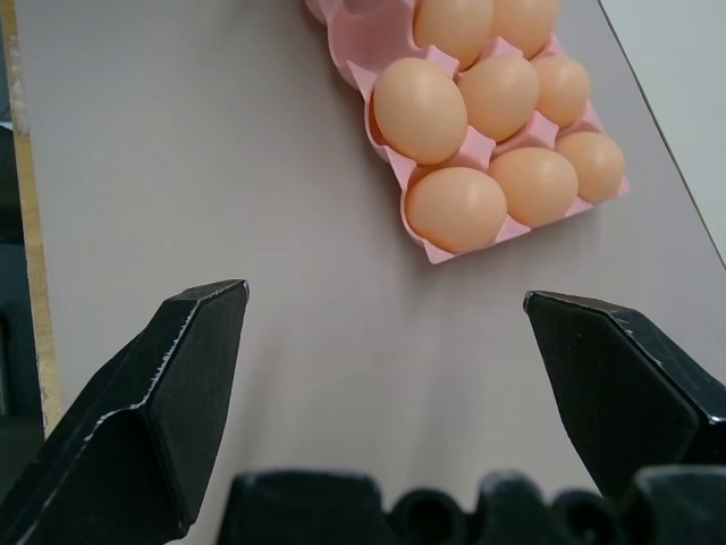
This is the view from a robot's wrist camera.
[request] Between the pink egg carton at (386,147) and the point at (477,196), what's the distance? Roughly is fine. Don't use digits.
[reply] two inches
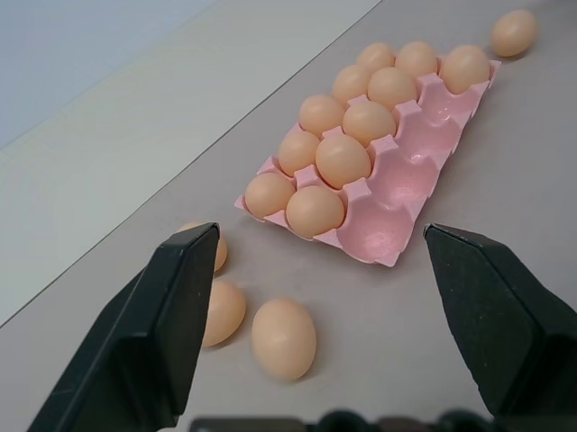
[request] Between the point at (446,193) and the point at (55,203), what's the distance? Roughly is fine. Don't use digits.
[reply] seventeen inches
